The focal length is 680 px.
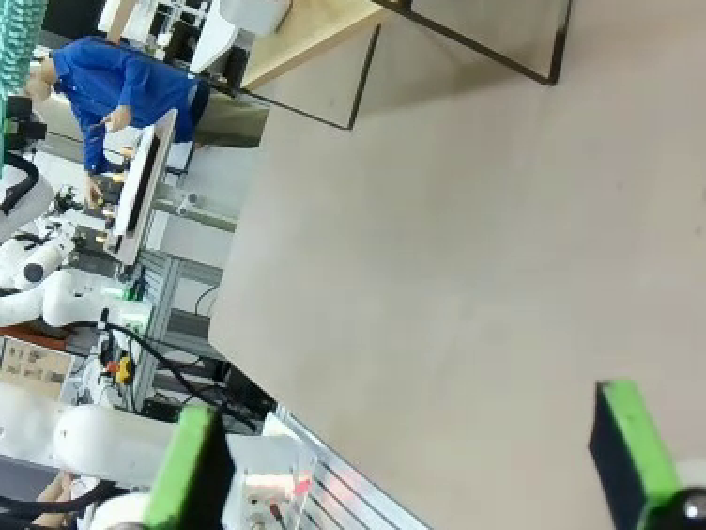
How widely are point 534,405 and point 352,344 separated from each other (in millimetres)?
291

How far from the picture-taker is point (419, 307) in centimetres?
64.0

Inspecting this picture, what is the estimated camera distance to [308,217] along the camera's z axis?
923 millimetres

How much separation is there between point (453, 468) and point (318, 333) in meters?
0.316

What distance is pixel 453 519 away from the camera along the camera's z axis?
515 mm

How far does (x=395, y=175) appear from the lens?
29.12 inches

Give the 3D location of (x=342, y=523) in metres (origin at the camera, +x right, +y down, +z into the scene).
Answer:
(-0.011, 0.343, 0.865)

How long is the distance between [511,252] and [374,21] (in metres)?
0.213

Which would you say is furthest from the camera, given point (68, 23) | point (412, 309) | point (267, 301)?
point (68, 23)

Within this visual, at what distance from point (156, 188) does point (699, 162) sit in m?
1.916

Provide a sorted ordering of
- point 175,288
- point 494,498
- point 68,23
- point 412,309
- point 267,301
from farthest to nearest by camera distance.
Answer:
1. point 68,23
2. point 175,288
3. point 267,301
4. point 412,309
5. point 494,498

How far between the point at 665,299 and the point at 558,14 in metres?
0.277

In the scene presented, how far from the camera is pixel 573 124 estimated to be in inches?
19.83

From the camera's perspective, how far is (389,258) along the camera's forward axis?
27.84 inches

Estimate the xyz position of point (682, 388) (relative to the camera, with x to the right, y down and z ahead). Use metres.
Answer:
(0.192, 0.074, 0.364)

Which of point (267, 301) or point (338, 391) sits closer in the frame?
point (338, 391)

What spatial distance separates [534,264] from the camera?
0.512 meters

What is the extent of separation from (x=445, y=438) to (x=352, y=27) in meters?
0.342

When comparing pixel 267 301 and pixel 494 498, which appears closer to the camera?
pixel 494 498

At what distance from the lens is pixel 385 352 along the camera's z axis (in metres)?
0.669

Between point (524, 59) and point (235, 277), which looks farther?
point (235, 277)

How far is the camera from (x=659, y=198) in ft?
1.358

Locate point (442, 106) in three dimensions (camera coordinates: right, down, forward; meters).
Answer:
(0.093, -0.163, 0.689)
